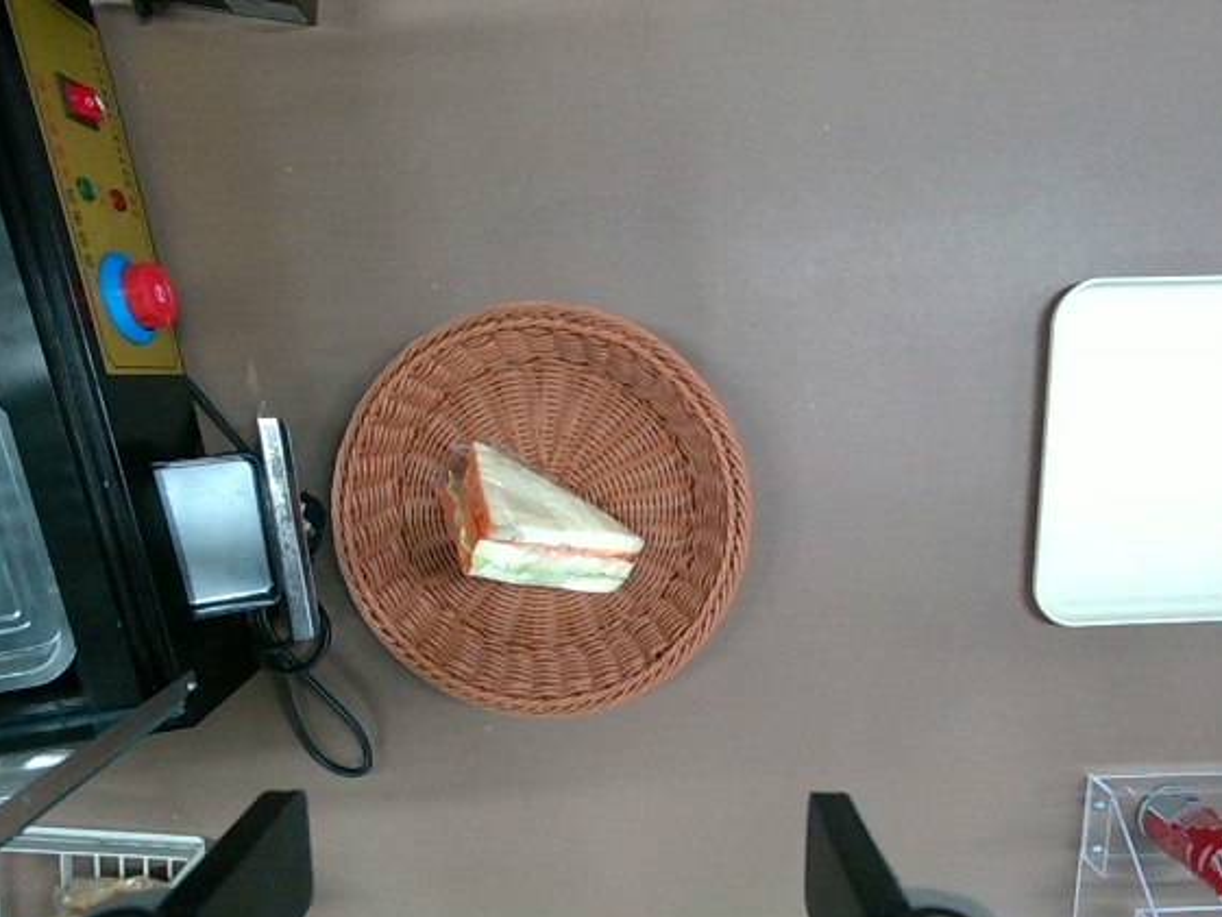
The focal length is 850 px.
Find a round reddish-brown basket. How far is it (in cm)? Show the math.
Location: (567, 386)
Endpoints: (334, 509), (750, 509)
Size in pixels = 750 - 334 = 416 px
Real size ≈ 29.1 cm
Depth = focal length * real size / size in pixels = 850 * 29.1 / 416 = 59.5 cm
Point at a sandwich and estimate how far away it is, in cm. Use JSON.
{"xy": [523, 532], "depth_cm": 52.8}
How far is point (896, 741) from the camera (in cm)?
69.0
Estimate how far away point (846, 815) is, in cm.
13.4
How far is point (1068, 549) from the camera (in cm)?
65.8
